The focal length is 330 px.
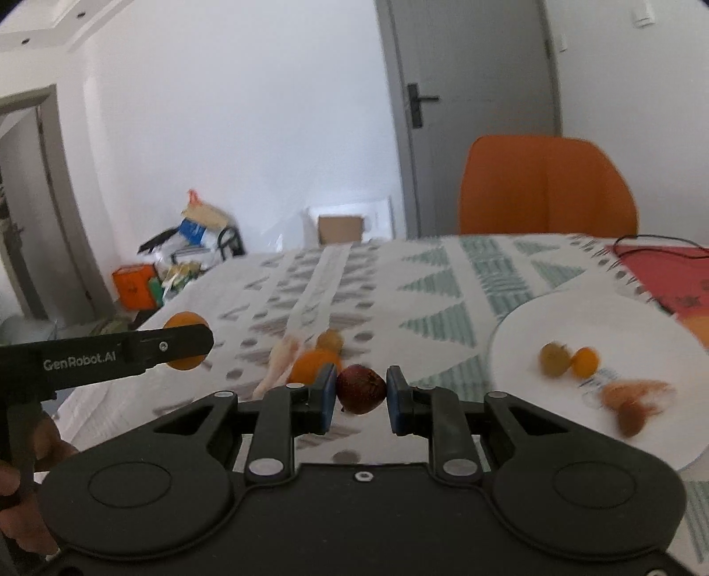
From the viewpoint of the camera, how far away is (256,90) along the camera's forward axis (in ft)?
4.946

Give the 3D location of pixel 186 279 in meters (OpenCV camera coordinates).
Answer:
(-1.040, -0.077, 1.732)

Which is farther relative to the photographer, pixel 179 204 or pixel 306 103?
pixel 179 204

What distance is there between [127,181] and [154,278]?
76.2cm

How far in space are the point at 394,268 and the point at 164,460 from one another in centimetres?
42.2

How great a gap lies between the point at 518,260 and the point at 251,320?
14.31 inches

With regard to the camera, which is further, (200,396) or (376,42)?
(376,42)

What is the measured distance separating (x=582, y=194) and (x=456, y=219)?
1.051m

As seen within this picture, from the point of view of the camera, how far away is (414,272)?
43.9 cm

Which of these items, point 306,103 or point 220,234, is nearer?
point 306,103

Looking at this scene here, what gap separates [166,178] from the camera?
182.1 cm

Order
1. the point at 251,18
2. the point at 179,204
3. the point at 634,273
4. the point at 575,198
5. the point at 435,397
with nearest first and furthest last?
the point at 435,397, the point at 634,273, the point at 575,198, the point at 251,18, the point at 179,204

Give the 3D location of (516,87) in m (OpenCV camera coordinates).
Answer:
(0.764, -1.037, 1.313)

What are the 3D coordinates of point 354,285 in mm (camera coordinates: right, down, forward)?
(-13, -10, 430)

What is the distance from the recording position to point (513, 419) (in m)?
0.073

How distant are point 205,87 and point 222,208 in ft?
2.548

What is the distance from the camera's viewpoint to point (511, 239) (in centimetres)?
49.5

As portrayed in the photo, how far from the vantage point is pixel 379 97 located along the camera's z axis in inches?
57.64

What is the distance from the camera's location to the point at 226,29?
1.322m

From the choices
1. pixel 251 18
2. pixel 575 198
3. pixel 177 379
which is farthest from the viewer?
pixel 251 18

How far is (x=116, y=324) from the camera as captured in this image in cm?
205.9

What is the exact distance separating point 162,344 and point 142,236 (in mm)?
2516

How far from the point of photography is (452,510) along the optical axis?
0.148 feet
